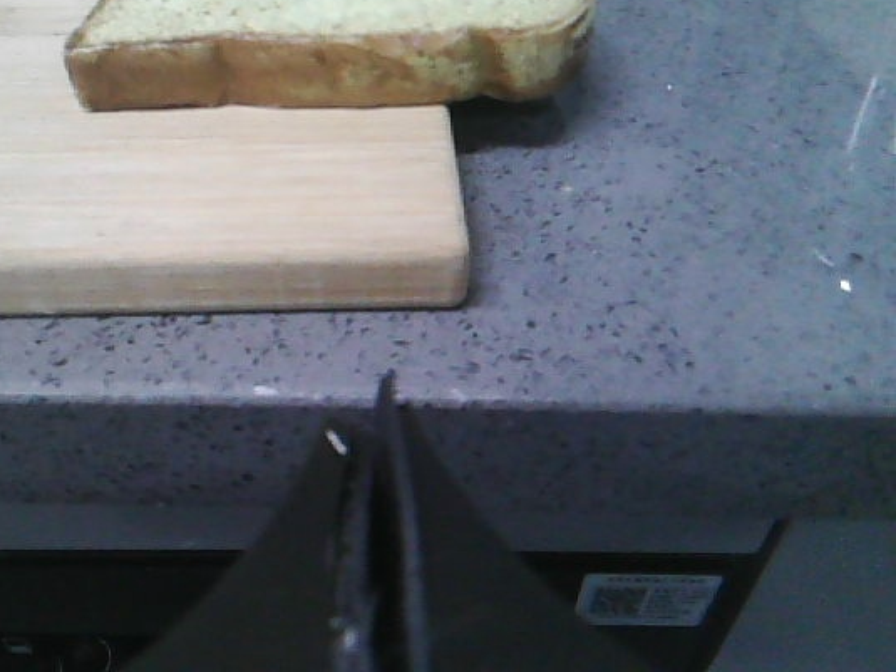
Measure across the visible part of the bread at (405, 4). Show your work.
Real span ≈ 13.9 cm
Edges: (92, 8), (592, 2)
Span in pixels = √((592 - 92)² + (8 - 2)²) = 500 px
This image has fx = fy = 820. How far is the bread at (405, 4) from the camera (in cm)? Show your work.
Depth = focal length × real span / span in pixels = 820 × 13.9 / 500 = 22.8 cm
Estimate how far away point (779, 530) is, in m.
0.186
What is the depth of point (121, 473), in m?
0.181
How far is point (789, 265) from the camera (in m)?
0.196
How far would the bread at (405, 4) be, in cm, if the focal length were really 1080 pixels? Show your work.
Depth = focal length × real span / span in pixels = 1080 × 13.9 / 500 = 30.0 cm
